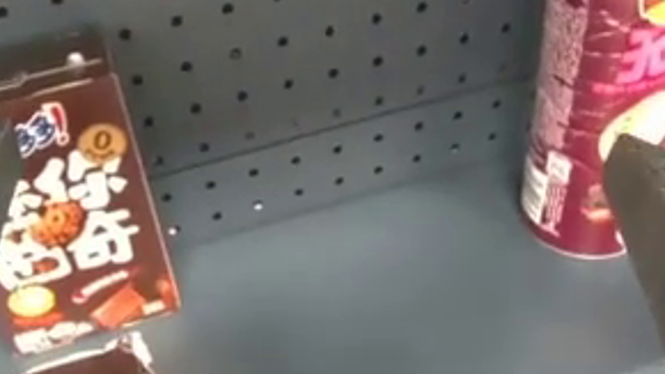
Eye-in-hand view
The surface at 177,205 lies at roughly 41 cm from the camera.
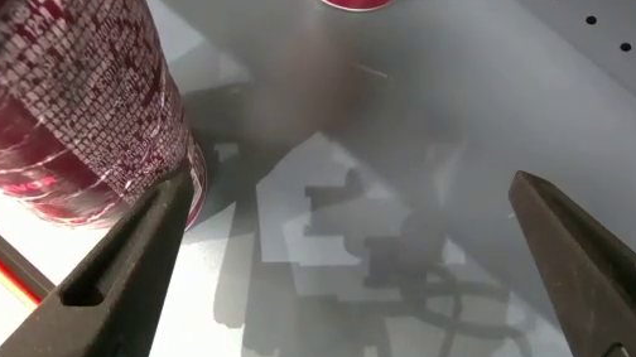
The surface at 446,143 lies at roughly 24 cm from the camera.
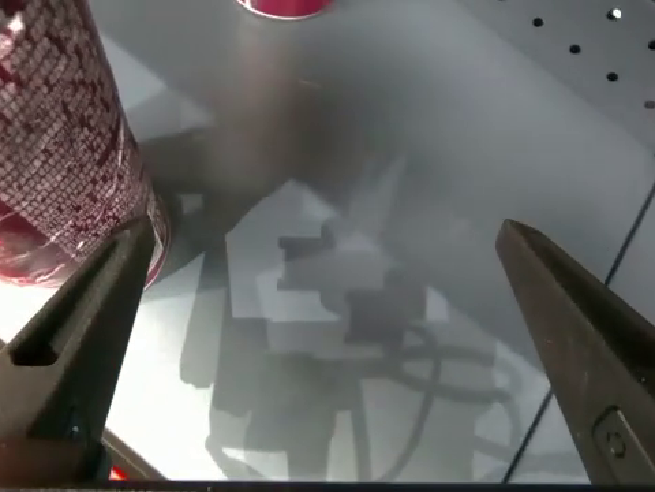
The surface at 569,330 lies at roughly 9 cm from the camera.
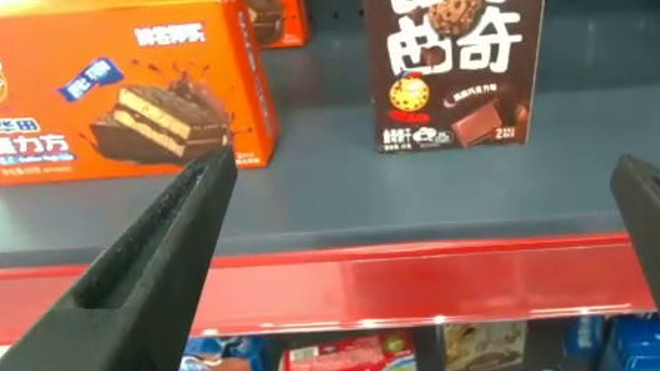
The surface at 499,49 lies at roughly 24 cm from the camera.
